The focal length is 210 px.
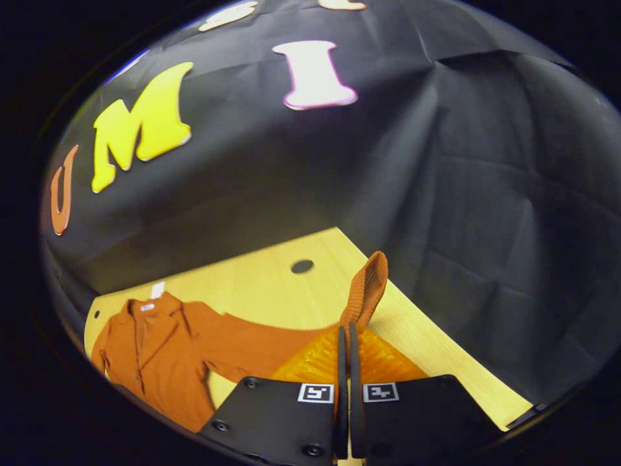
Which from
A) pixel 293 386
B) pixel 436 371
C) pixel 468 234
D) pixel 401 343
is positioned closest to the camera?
pixel 293 386

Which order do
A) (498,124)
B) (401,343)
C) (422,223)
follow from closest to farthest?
(401,343), (498,124), (422,223)

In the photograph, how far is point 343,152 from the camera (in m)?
0.480

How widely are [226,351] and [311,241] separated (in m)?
0.386

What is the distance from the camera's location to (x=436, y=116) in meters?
0.444

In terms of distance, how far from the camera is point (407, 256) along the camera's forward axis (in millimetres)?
696

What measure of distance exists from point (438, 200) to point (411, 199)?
90 millimetres

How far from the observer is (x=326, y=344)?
105 millimetres

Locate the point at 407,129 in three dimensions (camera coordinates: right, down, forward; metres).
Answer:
(0.258, -0.339, 0.470)

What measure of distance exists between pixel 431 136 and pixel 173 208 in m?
0.737

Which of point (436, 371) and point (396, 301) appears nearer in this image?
point (436, 371)

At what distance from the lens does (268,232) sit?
558 millimetres

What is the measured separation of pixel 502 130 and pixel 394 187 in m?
0.381

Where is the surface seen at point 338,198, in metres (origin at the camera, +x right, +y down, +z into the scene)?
(0.074, -0.107, 0.550)

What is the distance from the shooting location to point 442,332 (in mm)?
209

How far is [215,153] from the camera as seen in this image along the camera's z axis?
39.5cm

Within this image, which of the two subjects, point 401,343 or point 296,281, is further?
point 296,281

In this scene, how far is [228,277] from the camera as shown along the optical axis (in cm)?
48.7

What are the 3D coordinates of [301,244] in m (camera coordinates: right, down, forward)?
(-0.026, 0.035, 0.565)

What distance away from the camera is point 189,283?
49.0 centimetres

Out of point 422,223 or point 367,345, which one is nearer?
point 367,345

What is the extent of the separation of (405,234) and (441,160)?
306 mm

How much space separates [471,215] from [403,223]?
227 mm
